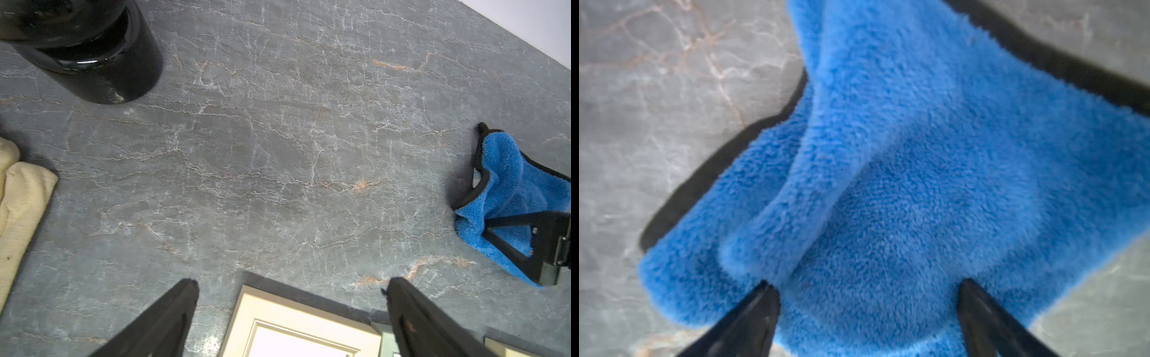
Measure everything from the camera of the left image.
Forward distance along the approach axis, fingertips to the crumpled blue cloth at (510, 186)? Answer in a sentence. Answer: Projected onto the approach axis, the distance from the fingertips to the crumpled blue cloth at (510, 186) comes to 162 millimetres.
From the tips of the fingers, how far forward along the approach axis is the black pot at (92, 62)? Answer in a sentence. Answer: The approach-axis offset between the TCP and the black pot at (92, 62) is 105 millimetres.
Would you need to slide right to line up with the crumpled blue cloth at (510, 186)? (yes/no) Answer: Yes
